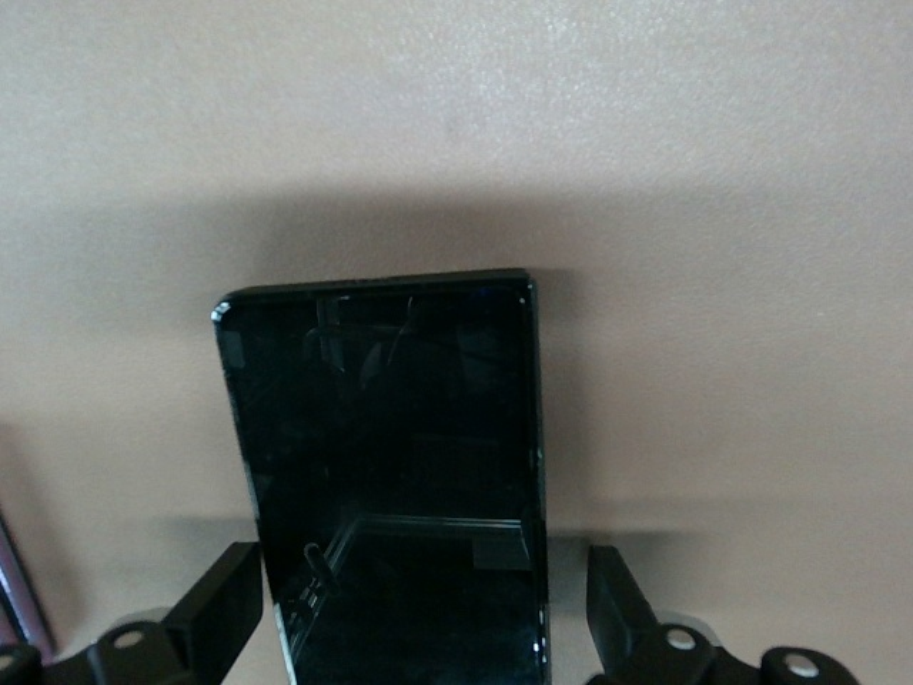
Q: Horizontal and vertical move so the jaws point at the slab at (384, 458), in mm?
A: Shift it 7mm left and 41mm up.
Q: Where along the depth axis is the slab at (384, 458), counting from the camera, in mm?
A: The slab at (384, 458) sits about 124mm away.
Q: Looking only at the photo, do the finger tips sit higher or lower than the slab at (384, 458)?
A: The finger tips are lower in the photo.
